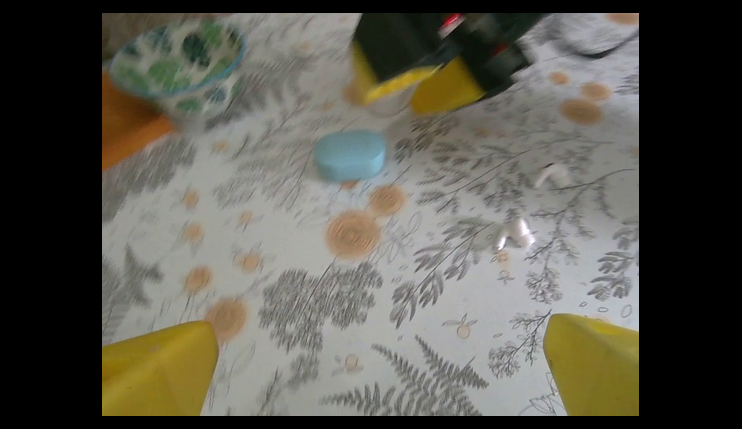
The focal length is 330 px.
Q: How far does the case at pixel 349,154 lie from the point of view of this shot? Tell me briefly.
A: 26.4 cm from the camera.
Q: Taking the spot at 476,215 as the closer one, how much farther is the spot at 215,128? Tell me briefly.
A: Looks like 6.6 cm.
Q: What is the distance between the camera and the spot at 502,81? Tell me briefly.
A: Looks like 24.9 cm.
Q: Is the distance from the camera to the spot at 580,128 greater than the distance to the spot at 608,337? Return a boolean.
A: True
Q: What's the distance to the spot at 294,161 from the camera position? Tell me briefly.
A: Maybe 29.7 cm.
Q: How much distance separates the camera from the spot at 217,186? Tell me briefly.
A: Roughly 28.3 cm.
